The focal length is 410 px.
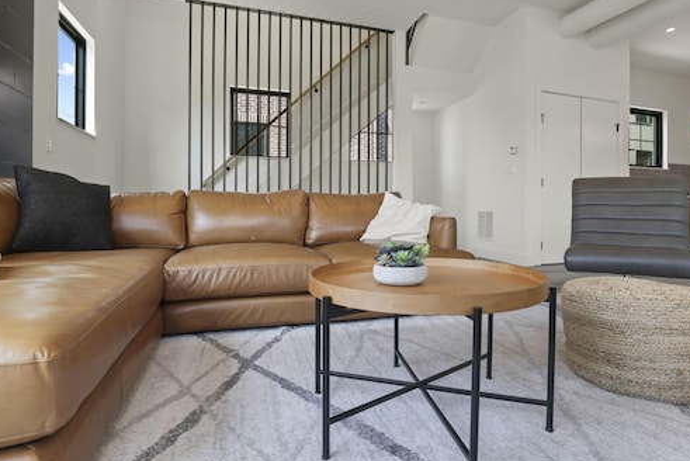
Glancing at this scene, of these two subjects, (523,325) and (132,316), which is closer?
(132,316)

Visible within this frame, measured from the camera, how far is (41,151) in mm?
3068

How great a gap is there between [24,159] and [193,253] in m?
1.50

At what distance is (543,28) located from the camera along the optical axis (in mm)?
4201

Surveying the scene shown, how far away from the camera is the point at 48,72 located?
10.1 feet

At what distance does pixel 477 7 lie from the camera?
4.26 meters

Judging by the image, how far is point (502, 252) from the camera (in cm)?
471

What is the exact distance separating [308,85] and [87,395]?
5486 mm

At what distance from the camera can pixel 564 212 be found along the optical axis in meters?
4.41

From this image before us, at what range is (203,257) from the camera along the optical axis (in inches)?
86.2

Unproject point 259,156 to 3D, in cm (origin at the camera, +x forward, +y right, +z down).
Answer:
(538, -111, -99)

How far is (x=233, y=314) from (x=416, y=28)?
414cm

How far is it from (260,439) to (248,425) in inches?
3.7

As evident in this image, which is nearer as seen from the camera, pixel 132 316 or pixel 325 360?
pixel 325 360

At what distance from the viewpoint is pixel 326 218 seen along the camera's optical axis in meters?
2.91

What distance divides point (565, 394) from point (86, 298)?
1584mm

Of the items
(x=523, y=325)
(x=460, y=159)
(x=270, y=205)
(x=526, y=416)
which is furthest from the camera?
(x=460, y=159)

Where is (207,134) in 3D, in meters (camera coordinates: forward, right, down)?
(5.73, -1.90, -1.36)

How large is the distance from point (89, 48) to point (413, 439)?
182 inches

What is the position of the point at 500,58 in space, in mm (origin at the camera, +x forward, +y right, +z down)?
(4575, 1862, -2049)

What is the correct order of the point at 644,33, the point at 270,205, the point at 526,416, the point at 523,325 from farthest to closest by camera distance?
the point at 644,33 > the point at 270,205 > the point at 523,325 > the point at 526,416

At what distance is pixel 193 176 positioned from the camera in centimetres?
568

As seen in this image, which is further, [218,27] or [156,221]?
[218,27]
